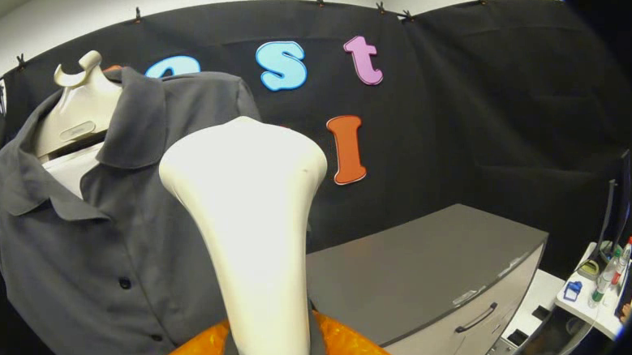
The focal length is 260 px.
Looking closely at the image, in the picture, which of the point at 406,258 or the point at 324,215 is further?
the point at 324,215

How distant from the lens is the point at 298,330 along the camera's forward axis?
96mm

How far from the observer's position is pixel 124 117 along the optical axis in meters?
0.208

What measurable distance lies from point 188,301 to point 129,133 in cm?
22.5

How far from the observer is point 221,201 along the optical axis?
110mm

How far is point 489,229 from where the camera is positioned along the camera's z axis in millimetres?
544

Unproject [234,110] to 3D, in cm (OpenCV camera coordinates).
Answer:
(-9.5, -9.4, 29.3)

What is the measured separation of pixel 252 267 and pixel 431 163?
4.839 ft

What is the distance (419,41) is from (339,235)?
4.414 ft

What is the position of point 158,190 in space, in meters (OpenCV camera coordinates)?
(-0.166, 0.013, 0.241)

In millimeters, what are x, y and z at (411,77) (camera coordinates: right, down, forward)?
(556, -650, 1297)

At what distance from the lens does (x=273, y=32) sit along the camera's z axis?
93.3cm

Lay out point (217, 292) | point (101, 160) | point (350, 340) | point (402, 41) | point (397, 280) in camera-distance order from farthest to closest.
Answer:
point (402, 41), point (397, 280), point (217, 292), point (101, 160), point (350, 340)

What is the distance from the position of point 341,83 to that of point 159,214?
104.8cm

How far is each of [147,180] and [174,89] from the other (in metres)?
0.123

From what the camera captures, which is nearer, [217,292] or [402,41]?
[217,292]

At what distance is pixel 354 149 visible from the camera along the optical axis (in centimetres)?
115.9

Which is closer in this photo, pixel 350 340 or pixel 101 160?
pixel 350 340

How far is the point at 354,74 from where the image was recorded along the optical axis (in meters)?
1.130

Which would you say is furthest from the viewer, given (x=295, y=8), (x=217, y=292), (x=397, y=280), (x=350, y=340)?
(x=295, y=8)

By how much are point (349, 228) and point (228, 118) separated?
100.4 centimetres

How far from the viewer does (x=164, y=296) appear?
22.7 centimetres

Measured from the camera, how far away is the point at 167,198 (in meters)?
0.246
